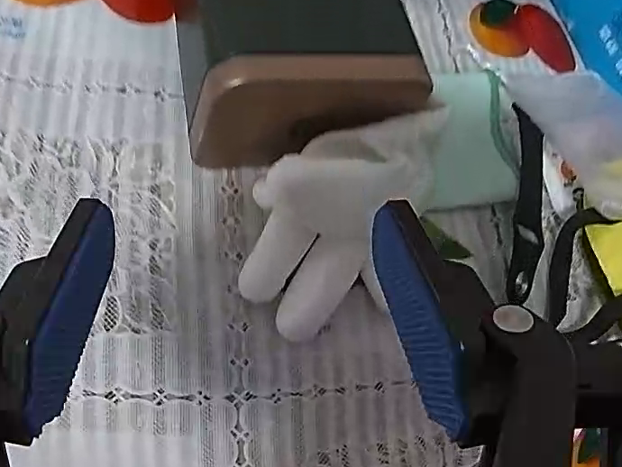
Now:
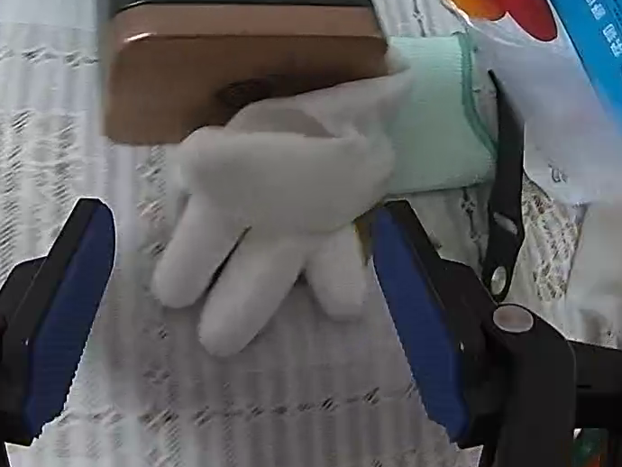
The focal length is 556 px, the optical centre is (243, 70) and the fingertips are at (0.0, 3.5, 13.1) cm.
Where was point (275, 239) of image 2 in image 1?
[339, 247]
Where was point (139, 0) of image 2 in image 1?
[232, 52]
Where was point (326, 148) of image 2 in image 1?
[382, 172]
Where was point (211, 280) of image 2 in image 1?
[286, 282]
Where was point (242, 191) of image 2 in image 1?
[314, 208]
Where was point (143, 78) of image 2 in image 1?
[233, 116]
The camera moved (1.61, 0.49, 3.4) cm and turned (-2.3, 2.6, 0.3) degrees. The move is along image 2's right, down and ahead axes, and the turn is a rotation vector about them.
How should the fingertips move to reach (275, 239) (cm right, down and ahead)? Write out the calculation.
Same point in image 1: (339, 247)
Lens distortion: too large to triangulate
Depth ≈ 14.9 cm
Right of the camera ≈ 0.9 cm
Down from the camera ≈ 4.7 cm
Offset = (right, down, depth) - fingertips = (0.9, 4.7, 14.9) - (0.0, 3.5, 13.1) = (0.9, 1.2, 1.8) cm
Is that point where the fingertips would close? maybe
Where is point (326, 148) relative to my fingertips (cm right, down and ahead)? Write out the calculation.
Same point in image 1: (382, 172)
Lens distortion: too large to triangulate
Depth ≈ 14.9 cm
Right of the camera = (x - centre x) × depth / focal length = (326 - 243) × 14.9 / 556 = 2.2 cm
Down from the camera = (y - centre y) × depth / focal length = (148 - 70) × 14.9 / 556 = 2.1 cm
Offset = (right, down, depth) - fingertips = (2.2, 2.1, 14.9) - (0.0, 3.5, 13.1) = (2.2, -1.4, 1.8) cm
Is that point where the fingertips would close? no
